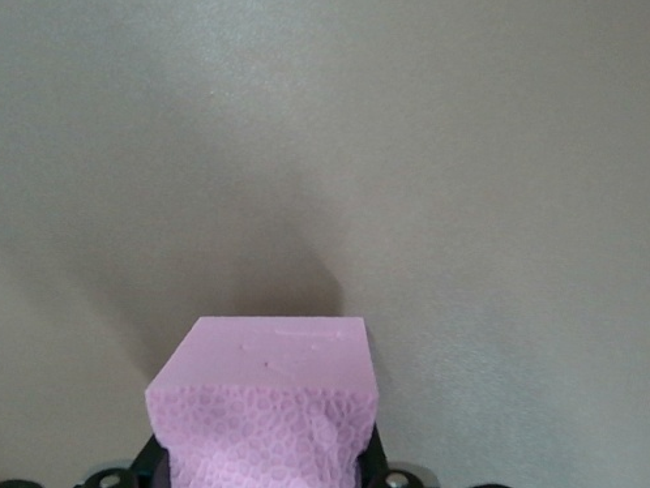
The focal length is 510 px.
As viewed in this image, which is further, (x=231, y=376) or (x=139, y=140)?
(x=139, y=140)

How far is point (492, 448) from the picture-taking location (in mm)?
210

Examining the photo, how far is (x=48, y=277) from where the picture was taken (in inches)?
7.71

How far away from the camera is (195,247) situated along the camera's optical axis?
0.644 ft

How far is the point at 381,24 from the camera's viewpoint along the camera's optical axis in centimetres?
18.9

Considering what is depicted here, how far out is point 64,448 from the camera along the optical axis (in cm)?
20.5

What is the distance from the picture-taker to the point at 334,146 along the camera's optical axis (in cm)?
19.3

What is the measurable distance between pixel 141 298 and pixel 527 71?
0.562ft

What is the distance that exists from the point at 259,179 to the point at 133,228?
2.08 inches

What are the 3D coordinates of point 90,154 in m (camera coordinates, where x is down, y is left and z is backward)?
(-0.034, 0.090, -0.191)

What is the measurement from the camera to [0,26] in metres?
0.185

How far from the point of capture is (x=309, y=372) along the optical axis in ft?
0.432

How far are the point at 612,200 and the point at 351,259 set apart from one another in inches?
4.03

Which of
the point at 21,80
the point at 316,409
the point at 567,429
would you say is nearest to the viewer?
the point at 316,409

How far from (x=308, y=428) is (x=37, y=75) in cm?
16.4

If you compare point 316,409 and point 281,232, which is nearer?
point 316,409

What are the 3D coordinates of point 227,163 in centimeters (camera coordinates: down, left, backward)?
(-3.1, 3.7, -19.3)

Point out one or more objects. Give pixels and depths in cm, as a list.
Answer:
- pink block (264, 446): 12.6 cm
